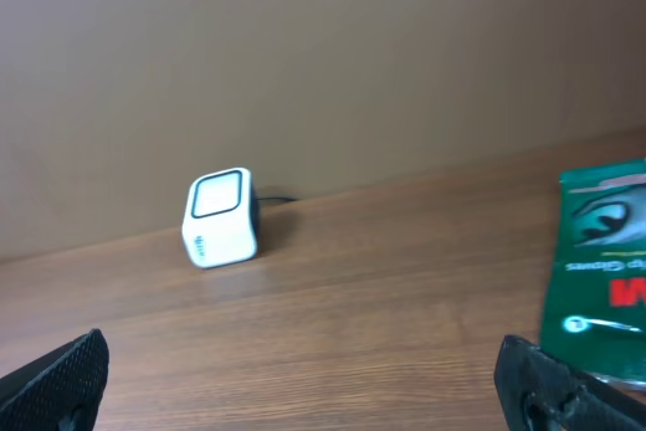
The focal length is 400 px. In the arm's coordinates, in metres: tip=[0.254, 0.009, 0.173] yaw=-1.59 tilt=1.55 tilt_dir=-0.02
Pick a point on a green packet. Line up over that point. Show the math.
Green packet: at (624, 296)
Where the gripper would land: below the picture
Gap right in the picture ≈ 0.202 m
Gap up in the picture ≈ 0.167 m
Picture right, in the arm's axes = (cos(yaw), sin(yaw)) = (cos(-1.59), sin(-1.59)) = (-0.019, -1.000)
Picture up, in the arm's axes = (-sin(yaw), cos(yaw)) = (1.000, -0.019)
Move = gap right × picture right + gap up × picture up = 0.202 × (-0.019, -1.000) + 0.167 × (1.000, -0.019) = (0.163, -0.205) m
Goal = tip + move = (0.254, 0.009) + (0.163, -0.205) = (0.417, -0.196) m
Distance to move = √(0.163² + (-0.205)²) = 0.262 m
Already lined up (within 0.02 m)? 0.262 ≥ 0.02, so no
